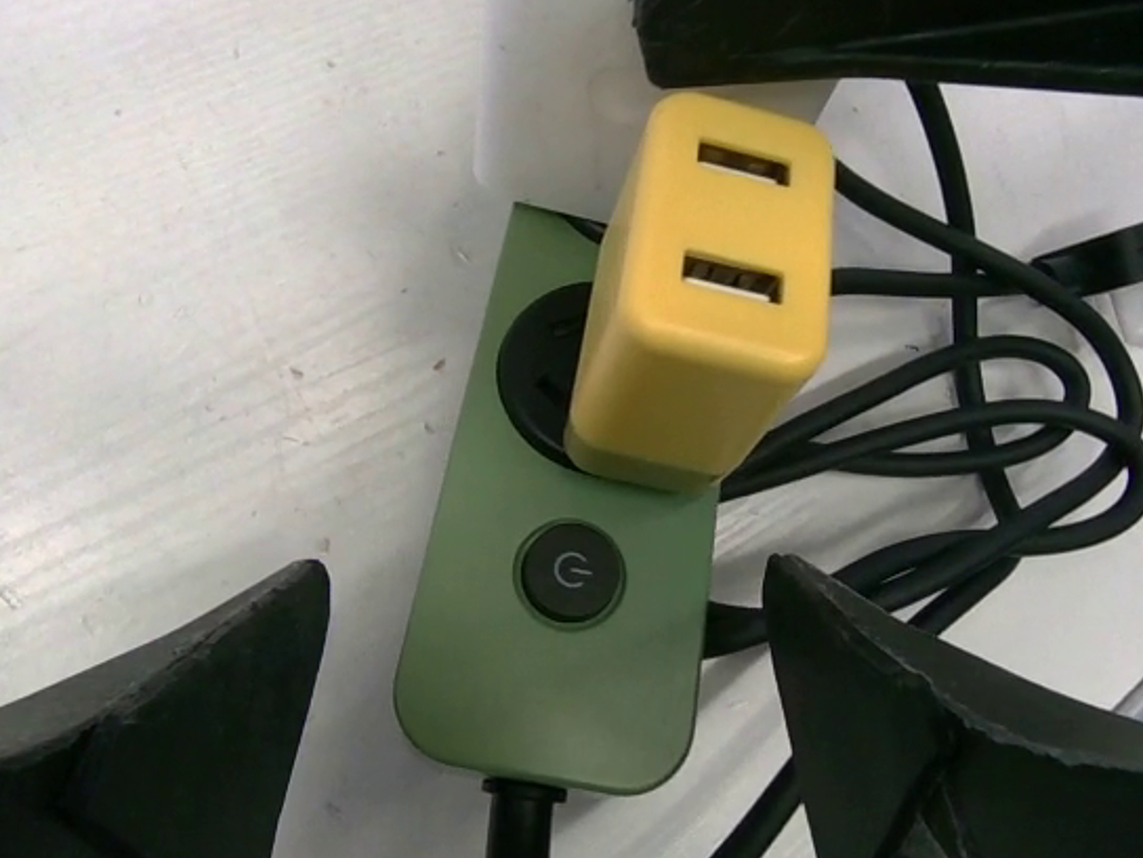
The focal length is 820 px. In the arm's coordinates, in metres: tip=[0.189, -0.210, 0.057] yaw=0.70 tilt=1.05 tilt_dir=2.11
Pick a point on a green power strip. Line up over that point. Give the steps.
Green power strip: pixel (549, 669)
Going straight down, the gripper lands at: (548, 571)
Gap right in the image: about -0.006 m
Gap up in the image: about -0.015 m
Image right, in the arm's axes = (cos(yaw), sin(yaw)) = (cos(0.70), sin(0.70)) = (0.765, 0.644)
Image up, in the arm's axes = (-sin(yaw), cos(yaw)) = (-0.644, 0.765)
Move = gap right * image right + gap up * image up = -0.006 * (0.765, 0.644) + (-0.015) * (-0.644, 0.765) = (0.005, -0.015) m
New position = tip + move = (0.189, -0.210) + (0.005, -0.015) = (0.194, -0.225) m
Distance to move = sqrt(0.005^2 + (-0.015)^2) = 0.016 m
Lined up before the move (within 0.02 m)? 0.016 < 0.02, so yes
